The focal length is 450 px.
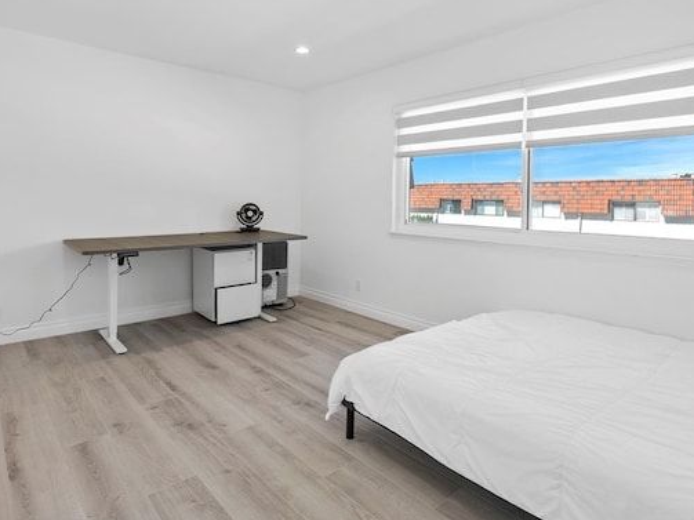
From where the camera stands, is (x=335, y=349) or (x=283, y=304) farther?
(x=283, y=304)

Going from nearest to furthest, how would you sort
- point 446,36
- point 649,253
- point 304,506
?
point 304,506 < point 649,253 < point 446,36

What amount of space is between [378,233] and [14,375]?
3.12 m

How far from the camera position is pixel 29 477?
6.30ft

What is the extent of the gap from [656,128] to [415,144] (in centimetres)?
185

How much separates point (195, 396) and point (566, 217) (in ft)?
9.18

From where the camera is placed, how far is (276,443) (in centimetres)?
225

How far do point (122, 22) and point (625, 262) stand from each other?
383 centimetres

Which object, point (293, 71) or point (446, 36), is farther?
point (293, 71)

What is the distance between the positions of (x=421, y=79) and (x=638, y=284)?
2.36m

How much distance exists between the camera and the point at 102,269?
13.2ft

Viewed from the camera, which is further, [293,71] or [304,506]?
[293,71]

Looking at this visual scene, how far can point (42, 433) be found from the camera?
227cm

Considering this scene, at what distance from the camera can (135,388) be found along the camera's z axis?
284 centimetres

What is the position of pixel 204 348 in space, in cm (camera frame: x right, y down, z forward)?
(-115, 71, 361)

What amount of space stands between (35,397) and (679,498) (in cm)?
312

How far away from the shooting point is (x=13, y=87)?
11.3 feet

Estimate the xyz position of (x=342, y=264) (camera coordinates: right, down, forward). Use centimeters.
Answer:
(-5, 4, 488)

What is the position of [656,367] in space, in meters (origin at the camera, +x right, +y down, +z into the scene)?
(1.45, 0.50, 2.14)

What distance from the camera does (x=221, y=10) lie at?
3.00m

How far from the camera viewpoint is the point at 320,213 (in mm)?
5104

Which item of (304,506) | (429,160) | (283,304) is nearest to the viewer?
(304,506)

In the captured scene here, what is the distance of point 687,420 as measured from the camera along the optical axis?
163cm
